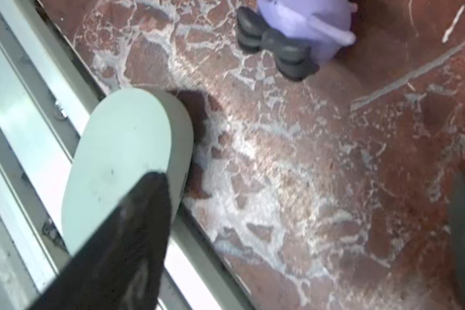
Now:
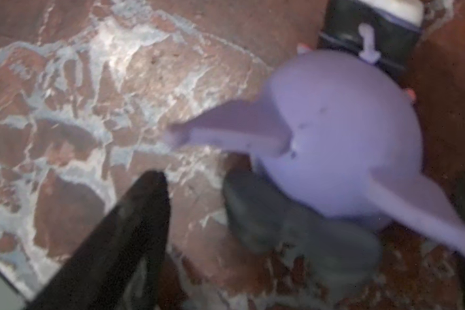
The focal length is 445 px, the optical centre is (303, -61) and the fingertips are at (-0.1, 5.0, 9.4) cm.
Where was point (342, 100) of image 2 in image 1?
out of view
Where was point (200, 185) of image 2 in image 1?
[226, 52]
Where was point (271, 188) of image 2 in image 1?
[261, 19]
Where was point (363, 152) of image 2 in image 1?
[311, 5]
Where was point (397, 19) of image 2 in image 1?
out of view
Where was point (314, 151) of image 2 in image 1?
[285, 0]
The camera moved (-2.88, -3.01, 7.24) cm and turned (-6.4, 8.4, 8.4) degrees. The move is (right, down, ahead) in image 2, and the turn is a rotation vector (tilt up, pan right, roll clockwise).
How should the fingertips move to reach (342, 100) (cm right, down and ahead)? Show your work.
Same point in image 1: out of view, so can't triangulate
Depth by eye ≈ 8.3 cm
Right of the camera ≈ 0.7 cm
Down from the camera ≈ 2.8 cm
From the fingertips = (right, down, depth) - fingertips = (0.7, 2.8, 8.3) - (-0.1, 5.0, 9.4) = (0.8, -2.2, -1.1) cm
Between the fingers? no
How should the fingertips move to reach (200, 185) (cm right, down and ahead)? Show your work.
Same point in image 1: (226, 52)
Lens distortion: small
Without the rotation = (226, 52) rotated by (6.4, -8.4, -8.4) degrees = (174, 18)
Parallax in y = 18 - 185 = -167 px
Pixels from centre = 18 - (-61) = 79 px
Depth = (focal length · move down - pixels from centre · move ahead) / parallax = (445 · (-3.01) - 79 · 7.24) / (-167) = (-1339.45 - 571.96) / (-167) = -1911.41 / (-167) = 11.4 cm
Right of the camera ≈ -2.6 cm
Down from the camera ≈ 5.9 cm
From the fingertips = (right, down, depth) - fingertips = (-2.6, 5.9, 11.4) - (-0.1, 5.0, 9.4) = (-2.5, 0.9, 2.0) cm
Between the fingers? maybe
